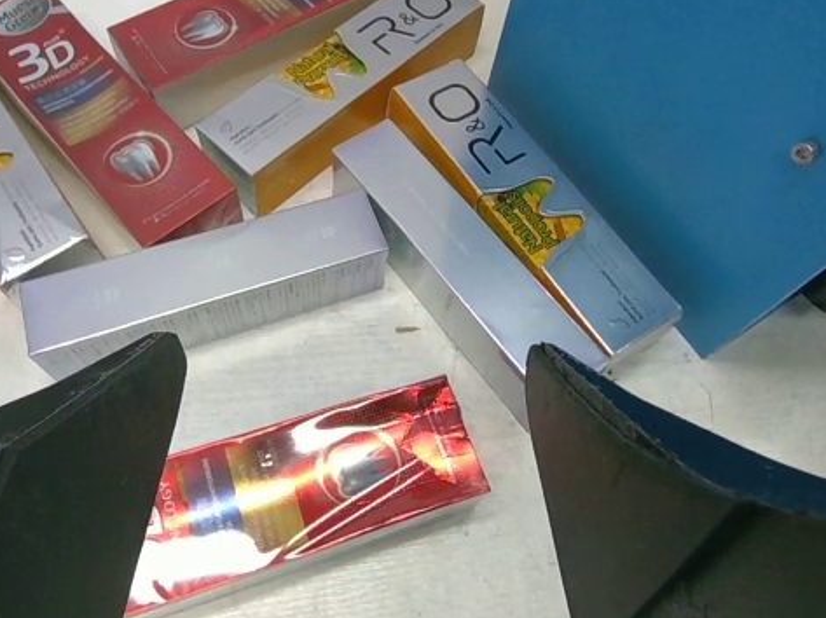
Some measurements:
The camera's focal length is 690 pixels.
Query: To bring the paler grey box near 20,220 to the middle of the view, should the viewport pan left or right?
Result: Left
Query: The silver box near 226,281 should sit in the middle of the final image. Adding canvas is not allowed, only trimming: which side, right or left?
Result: Right
